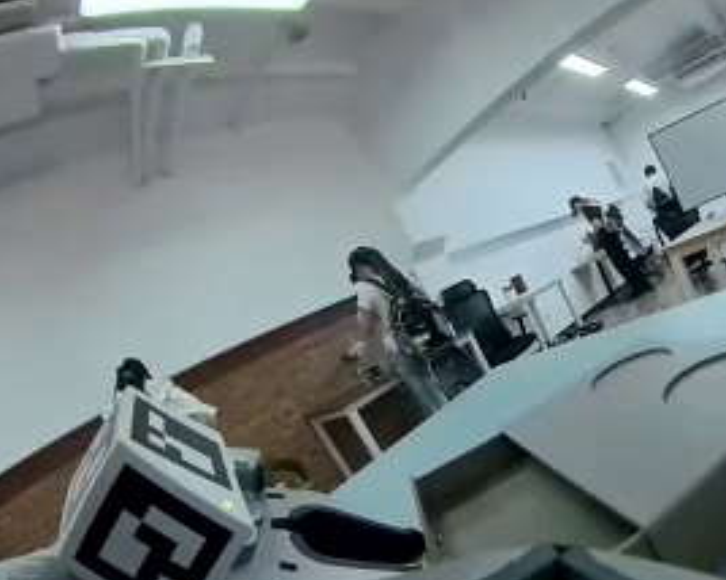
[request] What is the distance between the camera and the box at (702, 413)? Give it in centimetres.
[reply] around 16.3 centimetres
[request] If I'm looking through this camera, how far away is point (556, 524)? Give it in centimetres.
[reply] around 21.9 centimetres
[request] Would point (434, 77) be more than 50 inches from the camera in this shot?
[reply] yes
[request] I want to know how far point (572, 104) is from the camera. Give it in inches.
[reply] around 197.4 inches
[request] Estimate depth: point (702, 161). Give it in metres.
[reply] around 2.888 metres
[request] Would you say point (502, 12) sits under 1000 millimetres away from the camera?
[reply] no
